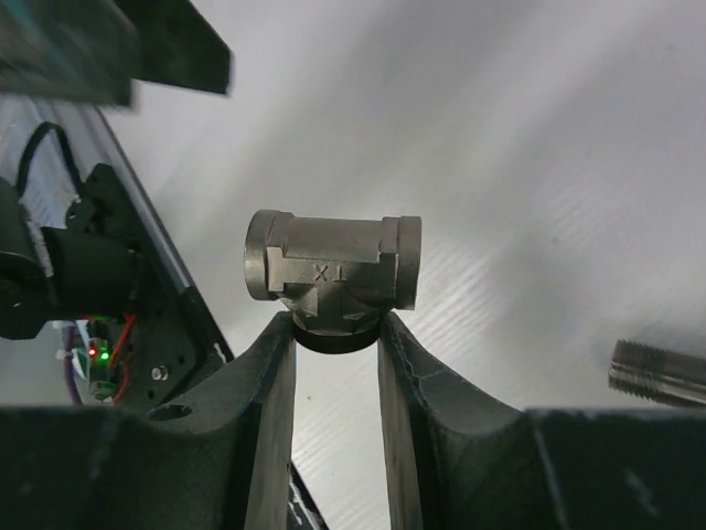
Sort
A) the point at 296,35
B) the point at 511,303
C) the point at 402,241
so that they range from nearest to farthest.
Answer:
1. the point at 402,241
2. the point at 511,303
3. the point at 296,35

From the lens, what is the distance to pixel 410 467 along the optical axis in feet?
0.229

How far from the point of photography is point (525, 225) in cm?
21.4

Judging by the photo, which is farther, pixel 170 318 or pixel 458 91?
pixel 170 318

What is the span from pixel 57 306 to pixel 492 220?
0.258 metres

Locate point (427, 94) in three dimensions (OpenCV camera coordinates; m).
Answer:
(0.038, -0.087, 0.243)

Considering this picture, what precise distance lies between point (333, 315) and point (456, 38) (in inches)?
6.96

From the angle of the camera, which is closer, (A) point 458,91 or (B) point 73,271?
(A) point 458,91

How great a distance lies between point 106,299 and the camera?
31.6cm

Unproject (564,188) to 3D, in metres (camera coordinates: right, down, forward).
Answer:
(0.091, -0.033, 0.207)

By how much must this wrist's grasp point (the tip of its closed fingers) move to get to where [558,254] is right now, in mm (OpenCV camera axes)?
(93, -22, 57)

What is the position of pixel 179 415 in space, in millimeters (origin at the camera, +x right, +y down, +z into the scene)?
(-26, 22, 70)

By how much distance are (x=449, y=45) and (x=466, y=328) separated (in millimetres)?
140

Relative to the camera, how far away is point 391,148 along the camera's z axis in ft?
0.826

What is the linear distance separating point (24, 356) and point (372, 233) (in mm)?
451

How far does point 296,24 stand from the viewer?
0.292 meters

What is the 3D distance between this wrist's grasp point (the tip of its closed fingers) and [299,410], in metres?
0.140

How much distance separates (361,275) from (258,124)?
21.2 centimetres

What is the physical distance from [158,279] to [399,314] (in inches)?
7.18

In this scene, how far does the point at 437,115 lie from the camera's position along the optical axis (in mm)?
239

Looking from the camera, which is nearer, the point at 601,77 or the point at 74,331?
the point at 601,77

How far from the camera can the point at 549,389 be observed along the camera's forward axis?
0.204m

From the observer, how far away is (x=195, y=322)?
31.6 cm

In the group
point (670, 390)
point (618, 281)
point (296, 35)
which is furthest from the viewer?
point (296, 35)

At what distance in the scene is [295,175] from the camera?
28.5 cm

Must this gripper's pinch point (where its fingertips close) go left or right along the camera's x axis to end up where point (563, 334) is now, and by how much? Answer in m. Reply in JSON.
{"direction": "right", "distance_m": 0.094}

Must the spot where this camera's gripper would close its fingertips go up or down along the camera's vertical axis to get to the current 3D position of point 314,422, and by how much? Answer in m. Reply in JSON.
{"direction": "down", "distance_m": 0.070}
